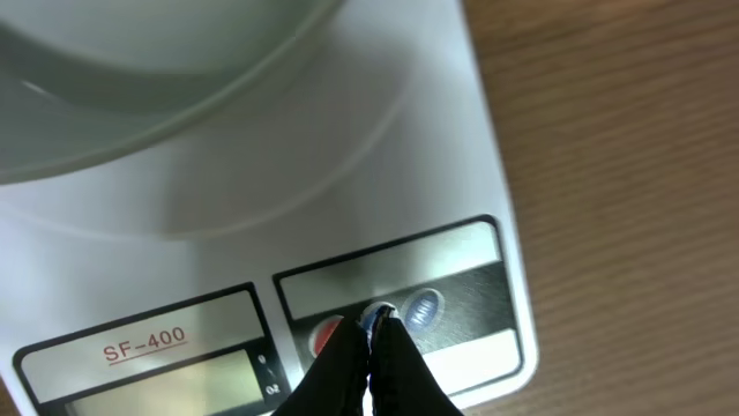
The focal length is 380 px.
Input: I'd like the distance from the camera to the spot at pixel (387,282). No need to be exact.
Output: Around 0.11 m
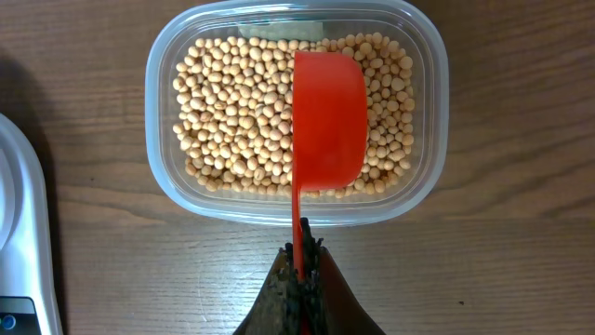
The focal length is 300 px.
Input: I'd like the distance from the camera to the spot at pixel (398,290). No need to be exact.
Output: Around 0.23 m
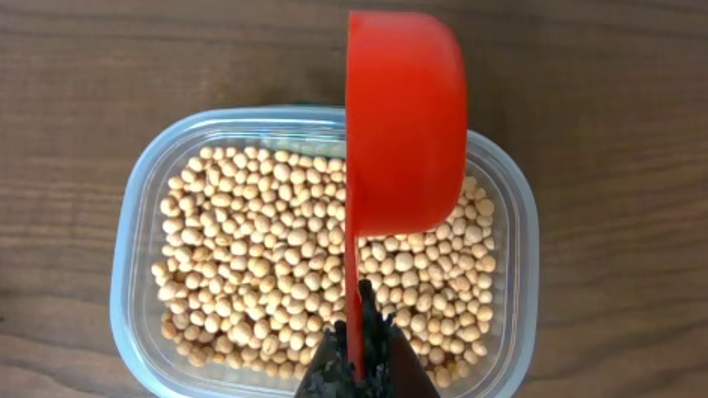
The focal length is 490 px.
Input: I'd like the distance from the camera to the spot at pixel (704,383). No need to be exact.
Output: Around 0.24 m
